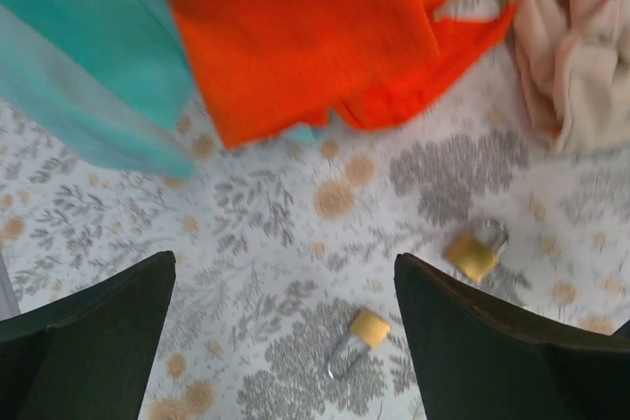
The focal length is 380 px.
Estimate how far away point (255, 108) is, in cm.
15.6
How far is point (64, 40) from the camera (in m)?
0.15
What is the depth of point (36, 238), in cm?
45.7
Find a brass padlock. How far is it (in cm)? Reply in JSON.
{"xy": [472, 254], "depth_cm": 34.4}
